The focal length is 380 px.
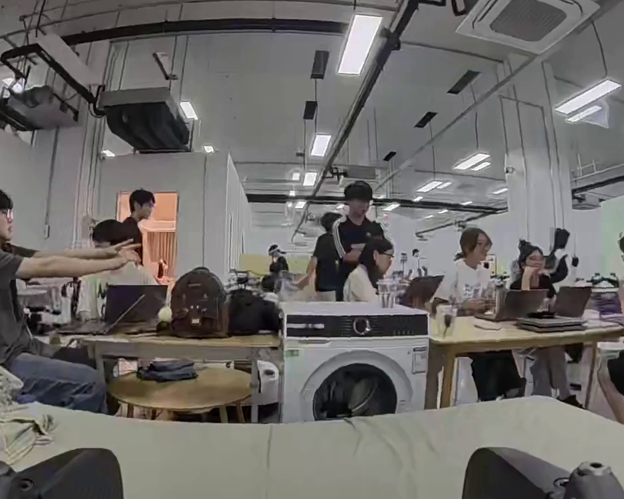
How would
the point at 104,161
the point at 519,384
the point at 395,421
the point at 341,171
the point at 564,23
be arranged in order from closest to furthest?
the point at 395,421, the point at 519,384, the point at 564,23, the point at 104,161, the point at 341,171

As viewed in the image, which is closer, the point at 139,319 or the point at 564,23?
the point at 139,319

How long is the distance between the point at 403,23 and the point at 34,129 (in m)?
5.737

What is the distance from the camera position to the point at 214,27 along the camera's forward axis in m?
3.675

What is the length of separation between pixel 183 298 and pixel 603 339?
1.985m

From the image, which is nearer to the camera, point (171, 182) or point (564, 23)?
point (564, 23)

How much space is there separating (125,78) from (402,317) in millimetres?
6874

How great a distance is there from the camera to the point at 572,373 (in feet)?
10.336

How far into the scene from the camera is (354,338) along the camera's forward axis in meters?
1.408

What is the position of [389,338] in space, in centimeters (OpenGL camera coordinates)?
(30.5, -34.3, -142.4)

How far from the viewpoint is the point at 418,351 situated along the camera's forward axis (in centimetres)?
143.6

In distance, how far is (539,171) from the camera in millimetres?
6022

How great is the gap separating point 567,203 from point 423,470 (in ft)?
22.884

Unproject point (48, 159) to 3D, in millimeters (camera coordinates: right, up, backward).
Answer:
(-4357, 1597, -5224)

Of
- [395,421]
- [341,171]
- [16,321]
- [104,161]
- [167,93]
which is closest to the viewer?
[395,421]

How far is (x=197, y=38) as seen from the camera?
19.429ft

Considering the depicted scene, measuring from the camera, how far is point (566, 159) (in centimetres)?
600.6

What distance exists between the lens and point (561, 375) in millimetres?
2009

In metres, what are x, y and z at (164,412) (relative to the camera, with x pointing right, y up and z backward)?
(-0.622, -0.690, -1.421)

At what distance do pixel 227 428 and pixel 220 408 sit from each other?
64.0cm

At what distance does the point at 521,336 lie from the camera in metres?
1.469

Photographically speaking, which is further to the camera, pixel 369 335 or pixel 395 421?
pixel 369 335

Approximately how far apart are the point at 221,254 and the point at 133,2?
4.323 m
